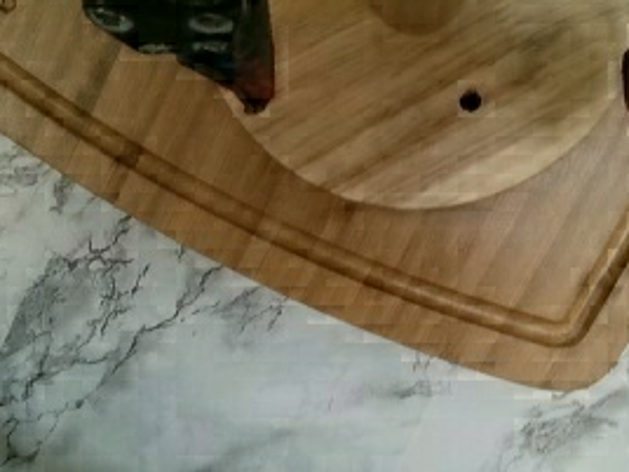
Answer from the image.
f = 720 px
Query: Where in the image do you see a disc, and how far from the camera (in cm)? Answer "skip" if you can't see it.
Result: (x=435, y=132), 23.0 cm
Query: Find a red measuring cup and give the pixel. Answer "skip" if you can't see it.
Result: skip
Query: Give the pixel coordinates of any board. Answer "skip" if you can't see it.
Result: (x=153, y=167)
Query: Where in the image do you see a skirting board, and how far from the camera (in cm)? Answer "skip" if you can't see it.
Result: skip
